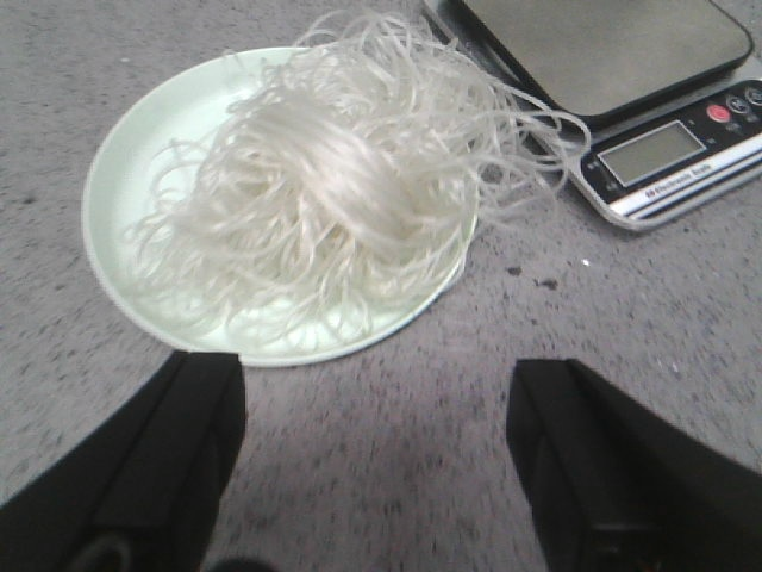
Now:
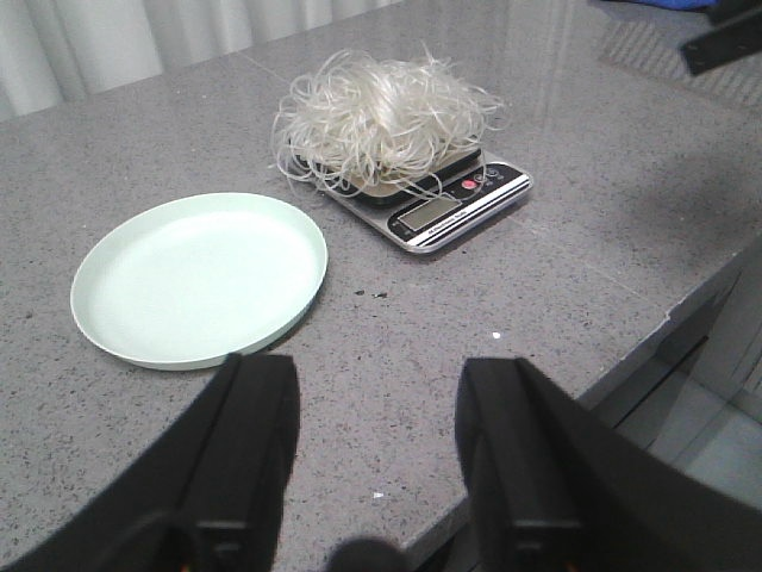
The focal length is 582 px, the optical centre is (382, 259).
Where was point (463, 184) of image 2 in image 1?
[709, 111]
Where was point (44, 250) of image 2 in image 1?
[63, 91]
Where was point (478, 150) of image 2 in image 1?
[743, 56]
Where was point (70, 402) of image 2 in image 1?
[67, 370]
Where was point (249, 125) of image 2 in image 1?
out of view
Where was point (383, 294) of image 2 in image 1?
[552, 283]
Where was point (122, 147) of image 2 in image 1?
out of view
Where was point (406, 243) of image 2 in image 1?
[608, 207]
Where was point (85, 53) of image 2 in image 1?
out of view
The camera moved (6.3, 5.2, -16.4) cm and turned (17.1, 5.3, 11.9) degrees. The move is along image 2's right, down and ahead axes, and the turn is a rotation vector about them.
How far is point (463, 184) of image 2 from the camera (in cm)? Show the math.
Match in image 1: (709, 111)
Lens distortion: small
Without the rotation = (709, 111) rotated by (-17.1, -5.3, -11.9) degrees = (613, 236)
Shift in x = 613 - 463 = 150 px
Pixels from centre = 613 - 382 = 231 px
Depth = (focal length * move right - pixels from centre * move ahead) / shift = (582 * 6.3 - 231 * (-16.4)) / 150 = (3666.6 - (-3788.4)) / 150 = 7455 / 150 = 49.7 cm
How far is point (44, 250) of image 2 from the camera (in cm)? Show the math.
Match in image 1: (63, 91)
Lens distortion: small
Without the rotation = (63, 91) rotated by (-17.1, -5.3, -11.9) degrees = (-13, 340)
Shift in y = 340 - 250 = 90 px
Pixels from centre = 340 - 259 = 81 px
Depth = (focal length * move down - pixels from centre * move ahead) / shift = (582 * 5.2 - 81 * (-16.4)) / 90 = (3026.4 - (-1328.4)) / 90 = 4354.8 / 90 = 48.4 cm
